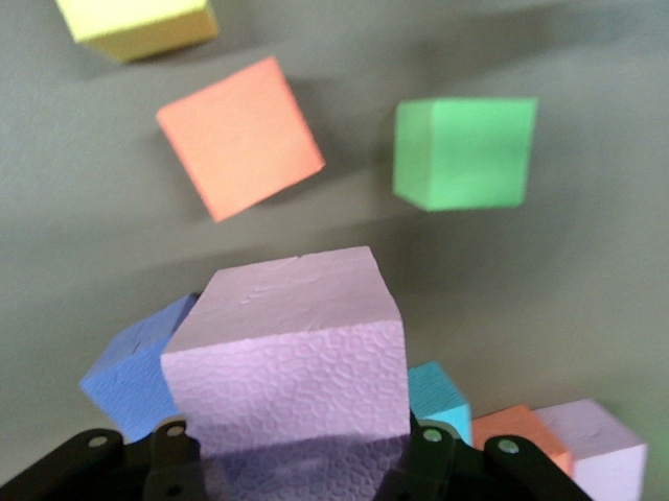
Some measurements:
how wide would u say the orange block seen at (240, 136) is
I'd estimate 2.5 inches.

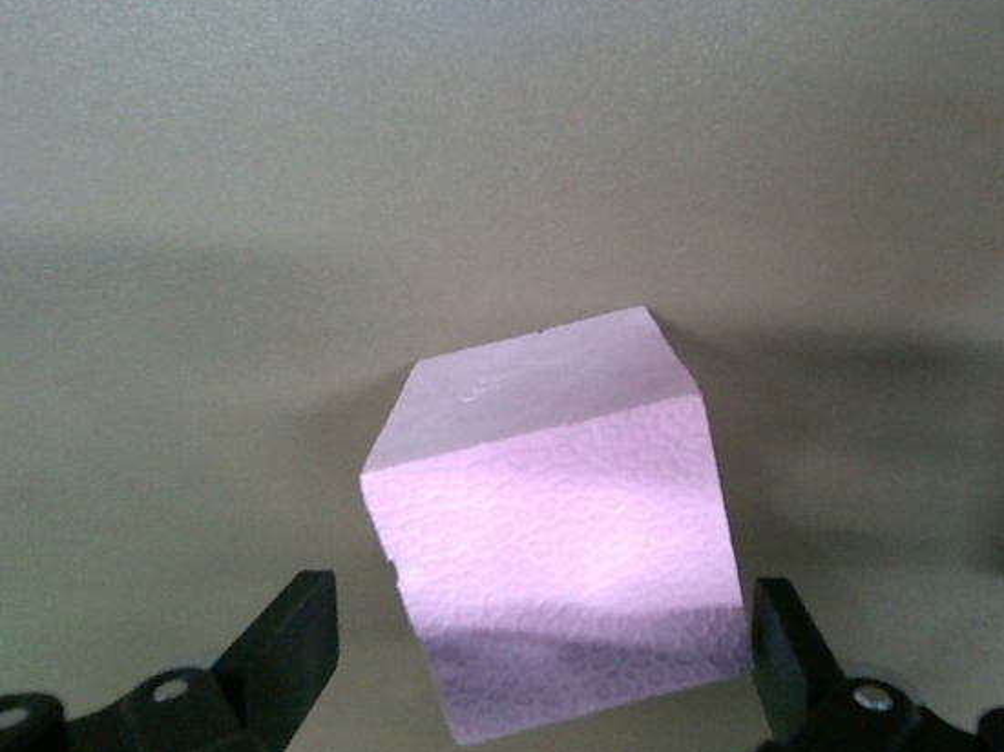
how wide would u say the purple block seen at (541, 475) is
I'd estimate 2.2 inches.

